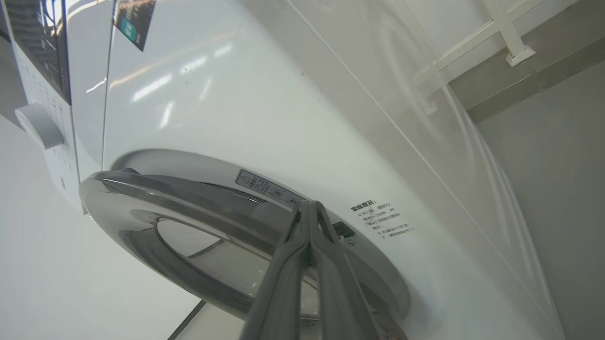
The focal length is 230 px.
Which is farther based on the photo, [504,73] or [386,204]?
[504,73]

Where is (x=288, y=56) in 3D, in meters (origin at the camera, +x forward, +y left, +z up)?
(0.120, 0.007, 0.060)

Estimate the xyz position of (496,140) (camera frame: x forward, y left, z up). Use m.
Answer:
(0.691, -0.596, 0.093)

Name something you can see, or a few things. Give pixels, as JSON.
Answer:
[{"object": "door", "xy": [156, 193]}]

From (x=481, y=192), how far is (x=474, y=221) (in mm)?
95

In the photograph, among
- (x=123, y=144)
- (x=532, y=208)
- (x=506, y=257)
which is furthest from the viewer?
(x=532, y=208)

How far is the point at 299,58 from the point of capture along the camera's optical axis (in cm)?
12.7

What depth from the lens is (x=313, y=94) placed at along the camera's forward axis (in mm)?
124

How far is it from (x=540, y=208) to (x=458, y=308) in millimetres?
467

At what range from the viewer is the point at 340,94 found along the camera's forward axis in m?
0.14

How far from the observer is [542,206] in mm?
496

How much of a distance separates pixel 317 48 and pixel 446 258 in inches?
7.18

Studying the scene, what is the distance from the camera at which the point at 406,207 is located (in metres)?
0.16

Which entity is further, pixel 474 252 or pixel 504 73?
pixel 504 73

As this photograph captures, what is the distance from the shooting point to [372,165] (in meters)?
0.14

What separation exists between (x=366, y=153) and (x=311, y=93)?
4.8 centimetres

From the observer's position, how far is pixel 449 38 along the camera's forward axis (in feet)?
2.45

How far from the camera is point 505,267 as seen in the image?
22.7 cm
